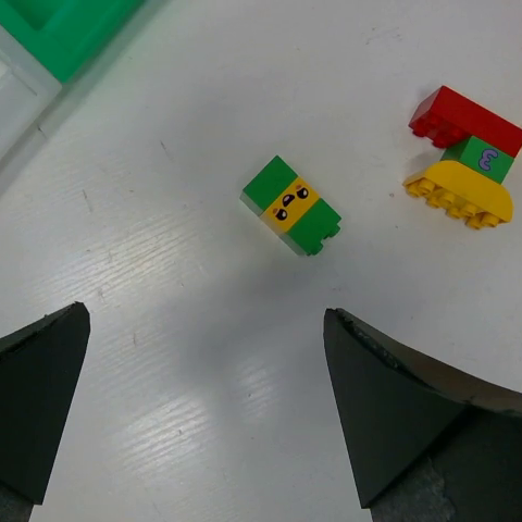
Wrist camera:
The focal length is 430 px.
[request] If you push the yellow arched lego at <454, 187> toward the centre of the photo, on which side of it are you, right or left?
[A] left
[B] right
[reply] B
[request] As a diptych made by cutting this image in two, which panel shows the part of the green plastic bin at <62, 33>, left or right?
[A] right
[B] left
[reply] B
